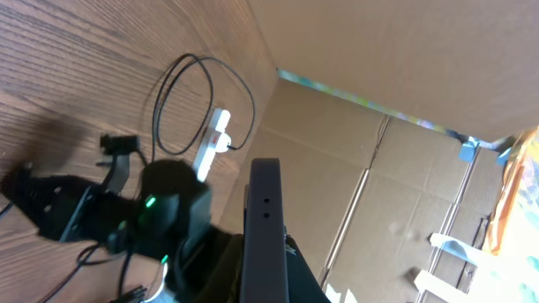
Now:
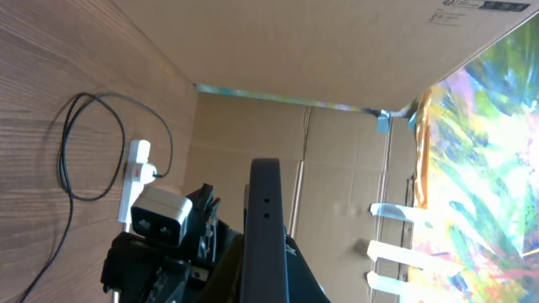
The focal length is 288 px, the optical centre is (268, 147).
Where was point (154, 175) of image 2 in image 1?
[228, 146]
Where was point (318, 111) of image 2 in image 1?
[397, 123]
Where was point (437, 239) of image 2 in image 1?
[502, 293]
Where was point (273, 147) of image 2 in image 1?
[341, 148]
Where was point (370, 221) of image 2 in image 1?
[428, 251]
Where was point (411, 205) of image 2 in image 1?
[479, 247]
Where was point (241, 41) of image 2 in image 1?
[346, 32]
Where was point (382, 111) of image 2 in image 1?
[470, 138]
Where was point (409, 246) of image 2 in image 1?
[466, 290]
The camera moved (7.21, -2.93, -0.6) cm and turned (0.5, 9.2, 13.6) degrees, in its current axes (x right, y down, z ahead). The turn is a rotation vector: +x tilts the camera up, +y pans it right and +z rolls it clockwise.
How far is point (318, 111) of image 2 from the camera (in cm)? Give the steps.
Match in image 1: (397, 123)
Lens distortion: small
Without the rotation = (397, 123) rotated by (-0.5, -9.2, -13.6) degrees = (337, 104)
Parallax in x = 337 - 318 = 19 px
Pixels from centre = 337 - 268 = 69 px
Depth = (focal length * move right - pixels from centre * move ahead) / parallax = (288 * 7.21 - 69 * (-0.6)) / 19 = (2076.48 - (-41.4)) / 19 = 2117.88 / 19 = 111.5 cm
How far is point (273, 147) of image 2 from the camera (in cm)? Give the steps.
Match in image 1: (341, 148)
Lens distortion: small
Without the rotation = (341, 148) rotated by (-0.5, -9.2, -13.6) degrees = (292, 139)
Parallax in x = 292 - 273 = 19 px
Pixels from centre = 292 - 268 = 24 px
Depth = (focal length * move right - pixels from centre * move ahead) / parallax = (288 * 7.21 - 24 * (-0.6)) / 19 = (2076.48 - (-14.4)) / 19 = 2090.88 / 19 = 110.0 cm
